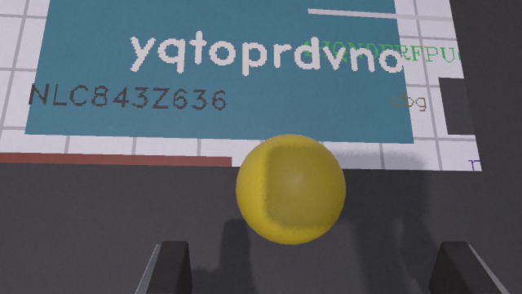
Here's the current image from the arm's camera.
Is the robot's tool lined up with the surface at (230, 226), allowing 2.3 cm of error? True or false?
false
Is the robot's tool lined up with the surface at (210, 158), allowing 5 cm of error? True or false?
true
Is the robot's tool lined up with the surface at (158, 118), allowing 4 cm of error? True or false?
false
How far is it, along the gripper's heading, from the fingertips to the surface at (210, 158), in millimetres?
76 mm
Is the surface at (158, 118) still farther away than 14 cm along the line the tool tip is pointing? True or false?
false
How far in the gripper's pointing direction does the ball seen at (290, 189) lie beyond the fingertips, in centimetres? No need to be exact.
3 cm
